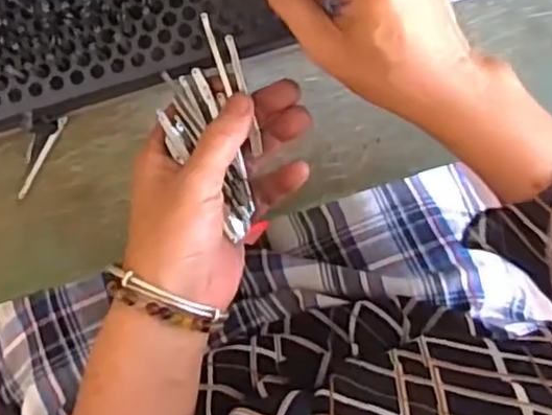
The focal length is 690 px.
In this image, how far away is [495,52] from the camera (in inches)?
18.44

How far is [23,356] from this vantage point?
1.680ft

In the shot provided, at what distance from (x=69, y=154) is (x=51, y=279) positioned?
0.085m

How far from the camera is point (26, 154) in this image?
43.7 cm

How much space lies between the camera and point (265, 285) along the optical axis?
1.718 feet

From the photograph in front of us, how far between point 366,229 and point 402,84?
0.681ft

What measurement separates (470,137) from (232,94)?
12.6 cm

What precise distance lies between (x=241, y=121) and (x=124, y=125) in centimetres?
11.9

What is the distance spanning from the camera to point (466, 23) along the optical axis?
0.466 m

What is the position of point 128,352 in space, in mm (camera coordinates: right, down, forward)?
(-69, 65, 330)

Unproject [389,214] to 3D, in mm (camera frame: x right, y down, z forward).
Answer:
(82, 3, 510)

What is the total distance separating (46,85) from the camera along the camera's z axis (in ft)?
1.220

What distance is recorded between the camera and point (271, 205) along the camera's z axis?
38.0 cm

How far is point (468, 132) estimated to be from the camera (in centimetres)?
33.0

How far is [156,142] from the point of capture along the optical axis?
367 millimetres

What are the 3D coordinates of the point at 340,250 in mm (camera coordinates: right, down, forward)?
(47, 29, 519)

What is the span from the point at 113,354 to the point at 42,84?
0.151 m
